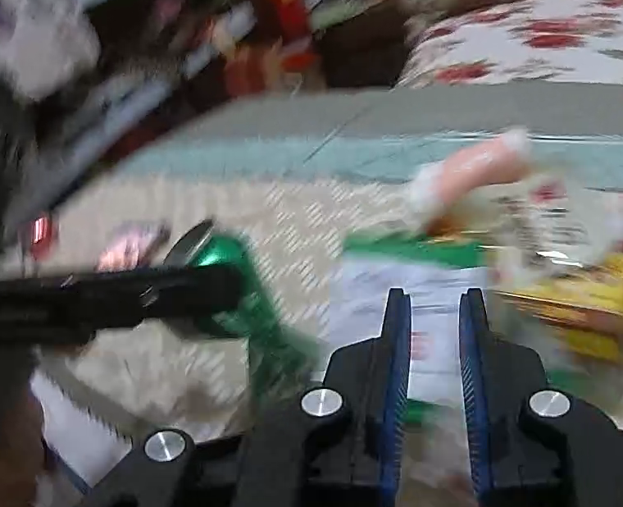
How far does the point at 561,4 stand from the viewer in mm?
1054

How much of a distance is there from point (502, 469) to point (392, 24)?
1.988 m

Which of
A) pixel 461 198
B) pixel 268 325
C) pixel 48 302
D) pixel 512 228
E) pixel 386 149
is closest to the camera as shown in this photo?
pixel 48 302

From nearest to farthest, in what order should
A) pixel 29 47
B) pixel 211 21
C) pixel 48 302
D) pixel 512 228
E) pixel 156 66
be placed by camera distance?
pixel 48 302
pixel 512 228
pixel 29 47
pixel 156 66
pixel 211 21

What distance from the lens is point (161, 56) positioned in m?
1.481

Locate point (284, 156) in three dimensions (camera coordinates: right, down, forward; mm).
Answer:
(-32, -107, 561)

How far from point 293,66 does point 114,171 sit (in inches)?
58.06

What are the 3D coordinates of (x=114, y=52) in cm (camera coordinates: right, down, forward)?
(-65.7, -59.6, 143.5)

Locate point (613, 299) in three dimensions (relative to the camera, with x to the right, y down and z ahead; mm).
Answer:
(128, 23, 190)

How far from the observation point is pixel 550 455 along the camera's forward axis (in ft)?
0.228

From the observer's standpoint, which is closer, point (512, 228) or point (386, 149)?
point (512, 228)

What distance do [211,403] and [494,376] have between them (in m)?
0.244

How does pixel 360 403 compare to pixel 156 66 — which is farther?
pixel 156 66

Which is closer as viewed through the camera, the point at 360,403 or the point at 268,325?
the point at 360,403

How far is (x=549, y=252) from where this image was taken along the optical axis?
232mm

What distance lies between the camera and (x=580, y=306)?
0.651 feet

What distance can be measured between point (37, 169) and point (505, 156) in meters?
1.062

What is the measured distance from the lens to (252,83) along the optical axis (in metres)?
1.722

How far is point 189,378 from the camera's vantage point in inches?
12.88

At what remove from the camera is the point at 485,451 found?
75 millimetres

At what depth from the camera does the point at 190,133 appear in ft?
2.612

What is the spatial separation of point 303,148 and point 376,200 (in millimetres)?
175
